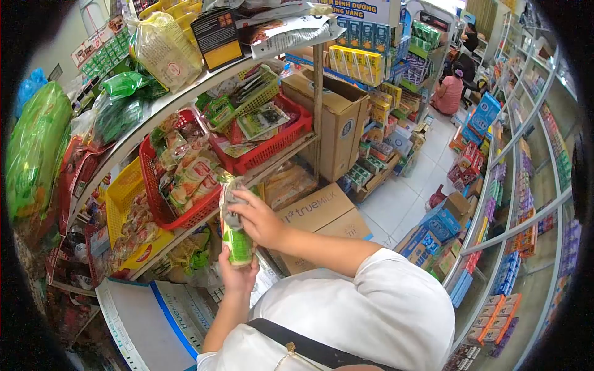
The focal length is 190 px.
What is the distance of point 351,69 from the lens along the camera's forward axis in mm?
592

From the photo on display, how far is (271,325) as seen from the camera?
0.21m

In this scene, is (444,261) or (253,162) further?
(444,261)

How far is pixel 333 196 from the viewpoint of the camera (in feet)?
2.90

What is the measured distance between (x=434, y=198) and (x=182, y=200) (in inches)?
76.65

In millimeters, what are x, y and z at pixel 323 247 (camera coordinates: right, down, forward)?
(51, 142, 358)

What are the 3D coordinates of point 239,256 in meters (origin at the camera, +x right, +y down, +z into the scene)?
(-0.108, 0.148, 0.319)

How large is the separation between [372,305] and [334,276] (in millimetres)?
250

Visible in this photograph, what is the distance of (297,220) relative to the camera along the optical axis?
82.3 cm

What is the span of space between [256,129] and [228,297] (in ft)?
1.58

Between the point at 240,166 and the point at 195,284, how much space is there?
778 millimetres

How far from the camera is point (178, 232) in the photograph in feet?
1.70

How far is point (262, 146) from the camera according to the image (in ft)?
1.89

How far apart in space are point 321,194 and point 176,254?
2.534 feet

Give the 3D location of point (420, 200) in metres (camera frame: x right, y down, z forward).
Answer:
(1.156, 0.225, 1.530)

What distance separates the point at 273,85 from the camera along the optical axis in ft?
2.07

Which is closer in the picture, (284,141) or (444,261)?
(284,141)

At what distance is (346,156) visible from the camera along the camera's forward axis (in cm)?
83.6

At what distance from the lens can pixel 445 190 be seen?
1.56 m

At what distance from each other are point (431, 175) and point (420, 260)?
0.97m
